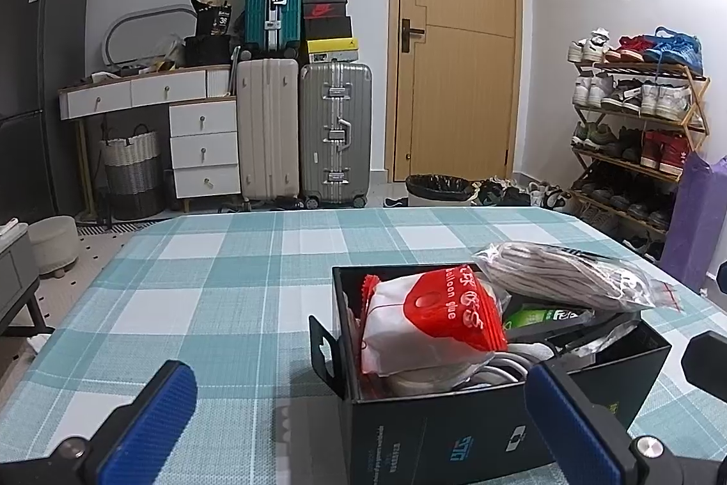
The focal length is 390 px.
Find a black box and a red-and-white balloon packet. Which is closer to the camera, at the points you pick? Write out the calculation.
Black box: at (330, 27), depth ≈ 174.4 cm
Red-and-white balloon packet: at (433, 318), depth ≈ 15.7 cm
Depths: 15.7 < 174.4
Closer: red-and-white balloon packet
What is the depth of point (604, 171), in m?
1.623
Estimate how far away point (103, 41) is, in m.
1.694
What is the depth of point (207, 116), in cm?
170.9
